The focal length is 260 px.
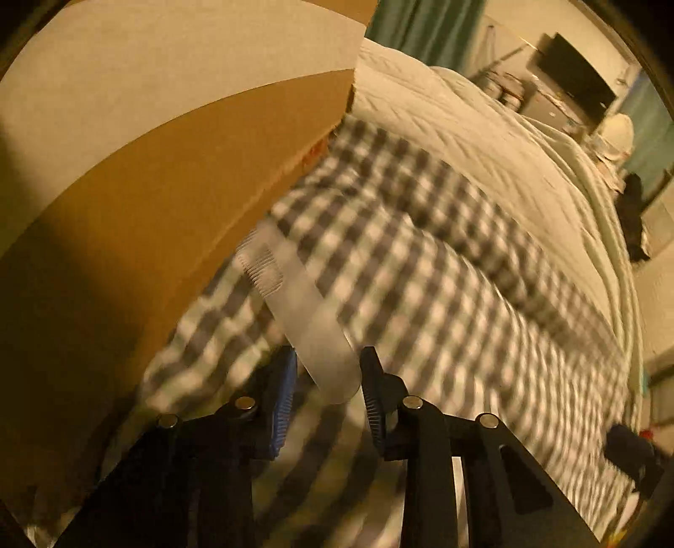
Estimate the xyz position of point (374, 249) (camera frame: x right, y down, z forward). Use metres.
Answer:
(0.027, -0.022, 0.155)

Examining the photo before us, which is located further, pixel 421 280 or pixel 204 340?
pixel 421 280

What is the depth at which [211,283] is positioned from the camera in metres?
0.117

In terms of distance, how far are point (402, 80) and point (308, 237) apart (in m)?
0.341

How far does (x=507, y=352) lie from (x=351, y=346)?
116 mm

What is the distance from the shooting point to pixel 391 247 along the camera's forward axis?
0.524 feet

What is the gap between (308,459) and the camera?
0.083 metres

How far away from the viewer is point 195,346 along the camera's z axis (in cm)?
10.0

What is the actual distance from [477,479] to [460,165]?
0.222 meters

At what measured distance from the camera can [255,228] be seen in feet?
0.454

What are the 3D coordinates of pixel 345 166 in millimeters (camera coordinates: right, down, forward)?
(12, -94, 187)

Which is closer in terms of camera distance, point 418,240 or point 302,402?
point 302,402

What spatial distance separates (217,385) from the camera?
9.4 centimetres

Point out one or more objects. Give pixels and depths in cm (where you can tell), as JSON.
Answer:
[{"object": "checked cloth", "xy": [442, 252], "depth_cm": 16.8}, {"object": "dark screen", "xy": [573, 76]}, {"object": "cardboard box", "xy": [168, 177]}]

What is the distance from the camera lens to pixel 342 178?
0.592 feet

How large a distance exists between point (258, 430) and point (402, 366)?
80 mm

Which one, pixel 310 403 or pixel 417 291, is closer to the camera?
pixel 310 403

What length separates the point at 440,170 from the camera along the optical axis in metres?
0.181
